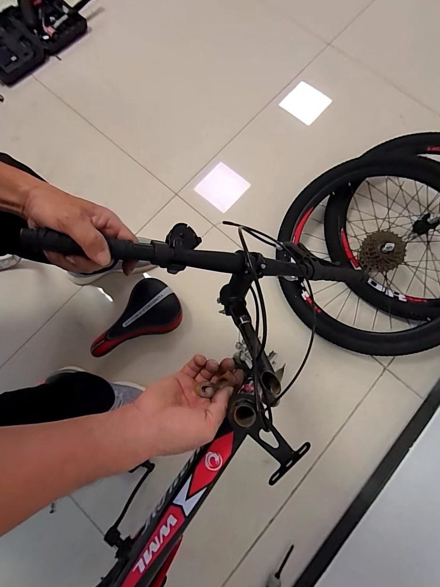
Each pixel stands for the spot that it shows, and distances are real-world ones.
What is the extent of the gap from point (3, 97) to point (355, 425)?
161.4 centimetres

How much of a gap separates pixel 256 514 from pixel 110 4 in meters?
1.874

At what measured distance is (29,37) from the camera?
110.8 cm

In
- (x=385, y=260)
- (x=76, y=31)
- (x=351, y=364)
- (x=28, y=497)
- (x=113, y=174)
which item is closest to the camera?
(x=28, y=497)

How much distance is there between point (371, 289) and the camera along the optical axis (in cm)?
85.0

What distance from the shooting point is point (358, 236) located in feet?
2.941

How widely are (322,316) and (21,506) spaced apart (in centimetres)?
74.3

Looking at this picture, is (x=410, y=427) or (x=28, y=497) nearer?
(x=28, y=497)

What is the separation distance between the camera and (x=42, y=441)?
0.299 m

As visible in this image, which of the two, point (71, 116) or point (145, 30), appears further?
point (145, 30)

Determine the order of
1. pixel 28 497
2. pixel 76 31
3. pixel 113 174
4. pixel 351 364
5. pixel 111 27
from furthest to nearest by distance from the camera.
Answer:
1. pixel 111 27
2. pixel 76 31
3. pixel 113 174
4. pixel 351 364
5. pixel 28 497

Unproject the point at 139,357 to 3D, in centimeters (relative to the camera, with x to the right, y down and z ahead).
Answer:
(-23.7, 18.7, 86.7)

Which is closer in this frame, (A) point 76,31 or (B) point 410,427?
(B) point 410,427

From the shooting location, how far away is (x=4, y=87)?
1069 millimetres

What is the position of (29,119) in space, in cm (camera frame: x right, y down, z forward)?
(-69.1, -63.0, 106.0)

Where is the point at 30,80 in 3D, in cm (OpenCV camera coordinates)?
(-69.1, -77.4, 106.5)

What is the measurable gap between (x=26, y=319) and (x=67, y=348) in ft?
0.539

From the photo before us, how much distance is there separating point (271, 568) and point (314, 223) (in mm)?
903

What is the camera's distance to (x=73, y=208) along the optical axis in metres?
0.342

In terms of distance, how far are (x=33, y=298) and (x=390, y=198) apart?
1.119 meters

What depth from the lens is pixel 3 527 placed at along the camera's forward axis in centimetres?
27.5

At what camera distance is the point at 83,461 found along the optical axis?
0.295 metres

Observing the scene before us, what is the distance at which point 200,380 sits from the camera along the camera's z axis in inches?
16.27
